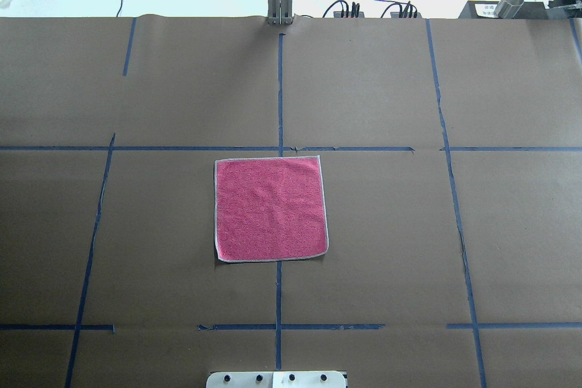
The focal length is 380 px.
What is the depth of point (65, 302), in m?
0.765
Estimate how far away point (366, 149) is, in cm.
89.9
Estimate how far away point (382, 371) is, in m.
0.731
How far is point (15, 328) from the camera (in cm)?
74.8
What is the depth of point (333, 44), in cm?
101.3
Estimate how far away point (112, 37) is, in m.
1.014
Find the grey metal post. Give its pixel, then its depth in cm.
(280, 12), 99.1 cm
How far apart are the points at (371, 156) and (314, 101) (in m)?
0.199
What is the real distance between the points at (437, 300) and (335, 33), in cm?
72.3
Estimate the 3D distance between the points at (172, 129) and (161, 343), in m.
0.482
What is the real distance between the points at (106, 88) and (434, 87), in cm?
83.2
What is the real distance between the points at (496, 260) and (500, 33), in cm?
63.6
